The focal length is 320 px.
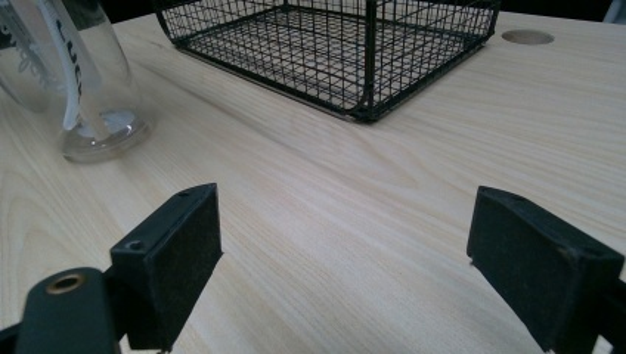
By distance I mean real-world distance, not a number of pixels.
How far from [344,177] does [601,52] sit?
0.961 ft

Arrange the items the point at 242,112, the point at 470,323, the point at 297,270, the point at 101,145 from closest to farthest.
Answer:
the point at 470,323, the point at 297,270, the point at 101,145, the point at 242,112

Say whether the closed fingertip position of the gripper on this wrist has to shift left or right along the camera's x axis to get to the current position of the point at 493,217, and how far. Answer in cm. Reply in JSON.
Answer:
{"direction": "right", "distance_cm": 4.1}

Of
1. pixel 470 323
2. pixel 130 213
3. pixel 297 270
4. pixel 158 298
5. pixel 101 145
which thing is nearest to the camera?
pixel 158 298

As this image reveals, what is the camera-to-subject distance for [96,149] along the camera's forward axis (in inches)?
9.05

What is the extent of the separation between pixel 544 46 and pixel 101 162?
41.6 centimetres

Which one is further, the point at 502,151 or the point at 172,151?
the point at 172,151

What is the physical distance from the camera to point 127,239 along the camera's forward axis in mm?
64

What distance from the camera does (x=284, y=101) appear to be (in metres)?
0.28

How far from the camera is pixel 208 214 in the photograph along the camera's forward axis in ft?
0.28

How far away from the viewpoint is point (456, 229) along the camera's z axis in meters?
0.16

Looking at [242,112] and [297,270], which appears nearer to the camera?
[297,270]

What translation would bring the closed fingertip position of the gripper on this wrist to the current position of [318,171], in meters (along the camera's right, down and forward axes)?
(-0.005, -0.010, 0.092)

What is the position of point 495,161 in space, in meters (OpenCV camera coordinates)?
(0.113, -0.009, 0.197)

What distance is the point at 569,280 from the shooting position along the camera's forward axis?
0.211 ft

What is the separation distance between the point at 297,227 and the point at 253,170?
0.196 ft

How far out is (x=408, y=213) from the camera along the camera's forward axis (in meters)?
0.17

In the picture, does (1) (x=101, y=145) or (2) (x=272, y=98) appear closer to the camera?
(1) (x=101, y=145)

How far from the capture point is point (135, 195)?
0.20m

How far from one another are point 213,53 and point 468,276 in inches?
14.03

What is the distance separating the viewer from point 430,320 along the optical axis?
12.8cm

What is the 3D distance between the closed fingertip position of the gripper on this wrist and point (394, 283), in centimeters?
5.8

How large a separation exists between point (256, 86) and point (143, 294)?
0.887 feet

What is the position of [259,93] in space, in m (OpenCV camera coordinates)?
(-0.049, -0.076, 0.294)

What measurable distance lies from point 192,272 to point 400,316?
9.1 cm

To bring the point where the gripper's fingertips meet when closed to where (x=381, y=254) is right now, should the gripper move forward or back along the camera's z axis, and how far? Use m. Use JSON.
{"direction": "forward", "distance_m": 0.042}

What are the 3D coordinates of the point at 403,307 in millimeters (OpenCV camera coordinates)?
(38, 55, 133)
